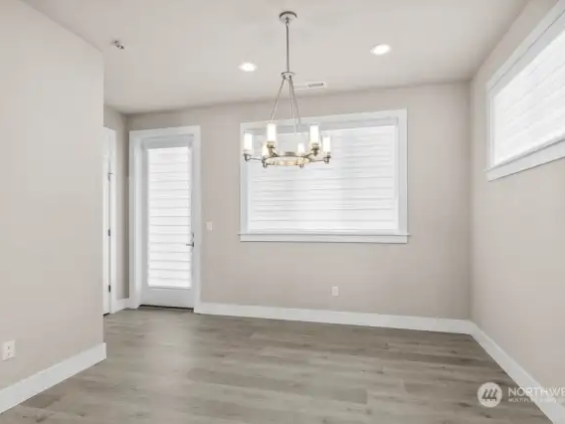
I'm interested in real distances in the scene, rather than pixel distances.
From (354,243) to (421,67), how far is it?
6.71 ft

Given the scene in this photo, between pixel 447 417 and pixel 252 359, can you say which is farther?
pixel 252 359

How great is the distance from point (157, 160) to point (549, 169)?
4607 millimetres

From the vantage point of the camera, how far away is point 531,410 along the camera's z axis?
245 cm

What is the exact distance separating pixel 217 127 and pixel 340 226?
2.10m

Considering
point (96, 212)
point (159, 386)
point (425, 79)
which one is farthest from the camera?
point (425, 79)

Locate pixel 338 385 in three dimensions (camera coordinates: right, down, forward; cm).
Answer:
(42, 131, 282)

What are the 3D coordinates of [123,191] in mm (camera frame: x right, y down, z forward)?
(-2272, -292, 5334)

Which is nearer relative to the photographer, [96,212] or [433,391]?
[433,391]

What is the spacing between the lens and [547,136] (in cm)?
246

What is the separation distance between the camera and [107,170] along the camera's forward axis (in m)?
5.03

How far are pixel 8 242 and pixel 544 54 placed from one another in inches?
148

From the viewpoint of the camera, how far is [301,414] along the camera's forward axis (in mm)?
2395

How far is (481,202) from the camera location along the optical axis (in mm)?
3734

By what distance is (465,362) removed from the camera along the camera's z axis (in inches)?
129

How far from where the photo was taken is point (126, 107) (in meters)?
5.04

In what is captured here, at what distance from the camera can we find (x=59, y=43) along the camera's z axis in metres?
2.90

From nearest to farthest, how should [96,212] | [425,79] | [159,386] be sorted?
[159,386], [96,212], [425,79]

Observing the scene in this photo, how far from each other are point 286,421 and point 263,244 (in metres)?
2.67

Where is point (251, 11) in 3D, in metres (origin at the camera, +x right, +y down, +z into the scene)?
(-0.23, -1.46, 2.71)

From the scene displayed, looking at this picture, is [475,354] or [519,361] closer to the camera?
[519,361]

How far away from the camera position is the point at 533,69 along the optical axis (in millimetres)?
2624

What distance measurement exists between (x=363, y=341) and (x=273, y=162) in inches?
82.5
